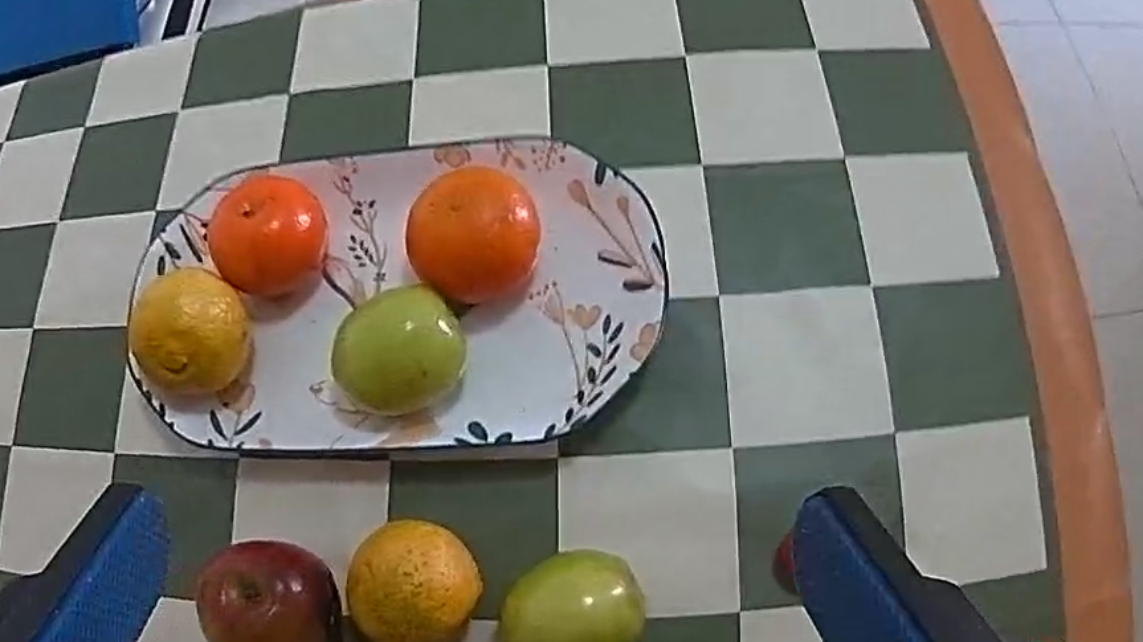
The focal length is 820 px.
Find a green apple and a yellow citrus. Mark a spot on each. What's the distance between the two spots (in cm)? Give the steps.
Green apple: at (399, 347), depth ≈ 34.1 cm
Yellow citrus: at (190, 331), depth ≈ 35.8 cm
Gap in the image plane ≈ 9.9 cm
Depth gap = 35.8 - 34.1 = 1.7 cm
Total distance = √(gap in the image plane² + depth gap²) = √(9.9² + 1.7²) = 10.0 cm
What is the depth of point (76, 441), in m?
0.414
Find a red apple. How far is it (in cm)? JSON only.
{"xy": [269, 609], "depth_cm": 30.7}
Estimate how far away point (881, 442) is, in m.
0.338
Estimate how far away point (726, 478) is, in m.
0.347
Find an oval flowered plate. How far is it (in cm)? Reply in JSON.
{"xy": [597, 291], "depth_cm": 38.6}
